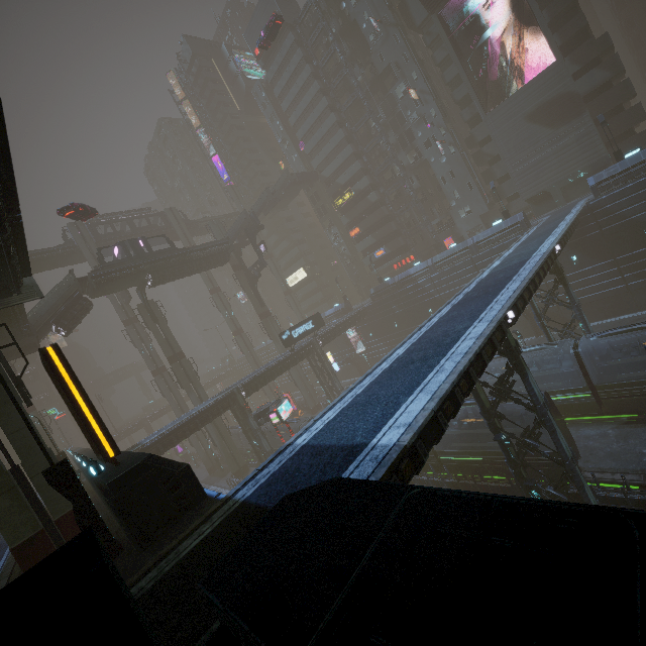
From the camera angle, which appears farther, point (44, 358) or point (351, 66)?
point (351, 66)

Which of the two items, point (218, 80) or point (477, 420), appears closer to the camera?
point (477, 420)

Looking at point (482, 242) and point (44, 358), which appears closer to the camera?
point (44, 358)

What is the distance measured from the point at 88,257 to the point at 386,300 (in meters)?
46.8

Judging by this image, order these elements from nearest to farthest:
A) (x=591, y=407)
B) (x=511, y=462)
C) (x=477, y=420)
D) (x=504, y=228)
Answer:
(x=511, y=462) → (x=477, y=420) → (x=591, y=407) → (x=504, y=228)

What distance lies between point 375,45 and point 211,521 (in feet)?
210

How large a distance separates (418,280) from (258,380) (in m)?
26.6

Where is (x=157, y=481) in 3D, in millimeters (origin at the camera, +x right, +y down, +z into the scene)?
(-4535, 4368, 8875)

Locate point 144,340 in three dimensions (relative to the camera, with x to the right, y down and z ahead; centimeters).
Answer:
(-2839, 281, 5147)

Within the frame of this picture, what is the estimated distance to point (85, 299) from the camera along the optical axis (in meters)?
34.9

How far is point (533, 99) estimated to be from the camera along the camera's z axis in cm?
3928

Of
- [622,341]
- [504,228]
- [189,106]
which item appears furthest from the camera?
[189,106]

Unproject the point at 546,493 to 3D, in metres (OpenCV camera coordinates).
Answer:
(11.33, 8.62, 16.38)

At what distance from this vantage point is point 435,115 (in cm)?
4816

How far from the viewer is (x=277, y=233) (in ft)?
258

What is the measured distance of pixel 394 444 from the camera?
705 centimetres

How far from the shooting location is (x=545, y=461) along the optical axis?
18734mm

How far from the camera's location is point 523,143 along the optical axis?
41.5 m

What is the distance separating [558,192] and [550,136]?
671 centimetres

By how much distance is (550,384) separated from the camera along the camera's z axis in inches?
925

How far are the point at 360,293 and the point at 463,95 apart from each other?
3742 centimetres

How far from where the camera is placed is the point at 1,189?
10.2 metres

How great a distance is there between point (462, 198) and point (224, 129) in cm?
5859
